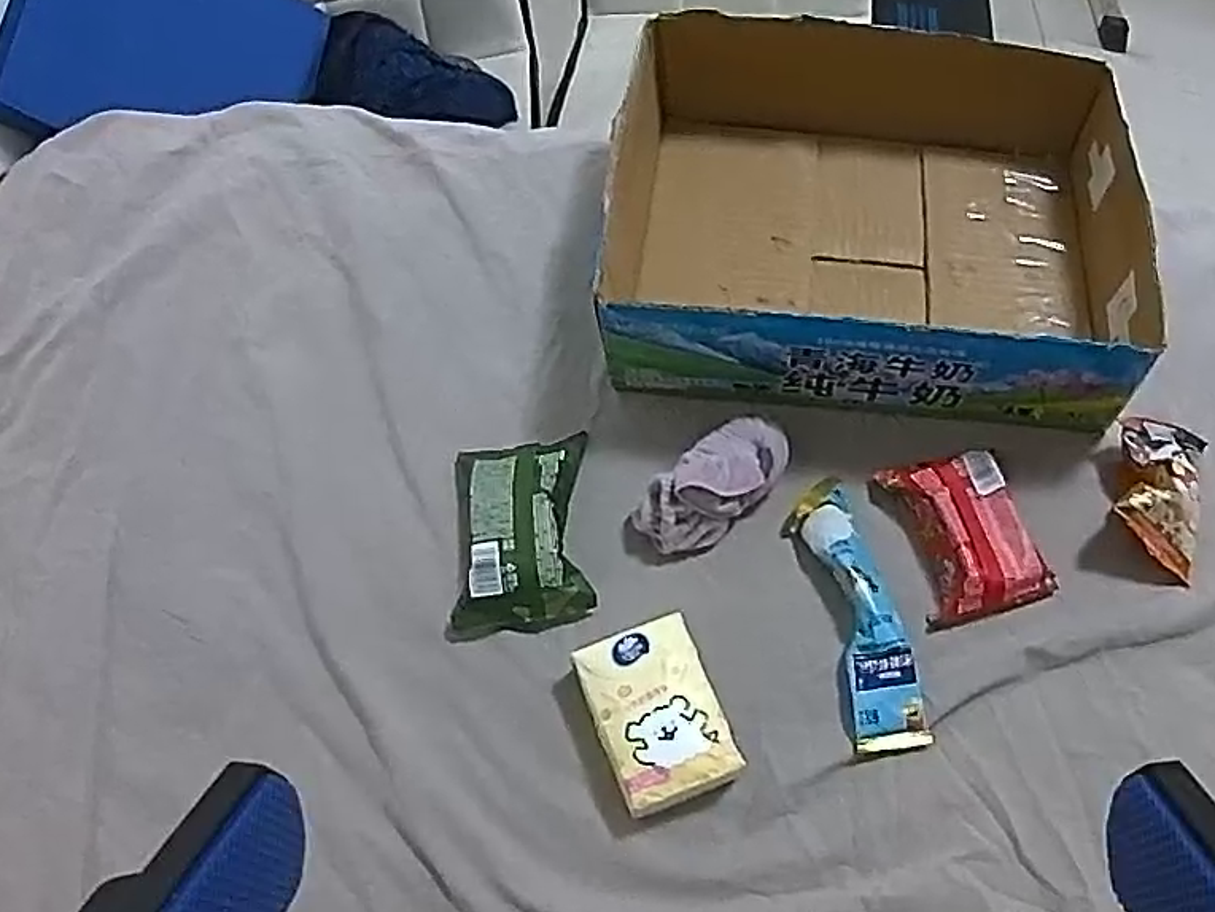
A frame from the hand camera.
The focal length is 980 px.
Going by the photo, to move the blue board @ (126, 13) to where the green packet is, would you go right or left? right
To reach the blue board @ (126, 13), which vertical direction in the picture must the cardboard box @ (842, 215) travel? up
Relative to where the yellow tissue pack is in the frame, is the lilac towel @ (727, 473) up or down? up
If the lilac towel @ (727, 473) stays put, which way does the blue board @ (126, 13) go to reach it, right or left? right
Relative to the photo, should the cardboard box @ (842, 215) be pushed down or up so it arrives at the green packet? down
Suppose the fingers open to 15 cm. Is the yellow tissue pack too wide to slip between them? Answer yes or no. no
The blue board @ (126, 13) is where the yellow tissue pack needs to go. Does it have to move closer to the camera or farther from the camera? farther
